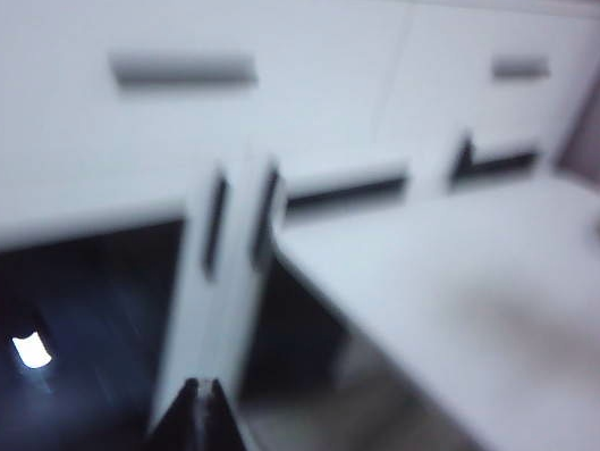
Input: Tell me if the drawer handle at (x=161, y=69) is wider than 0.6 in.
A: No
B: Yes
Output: B
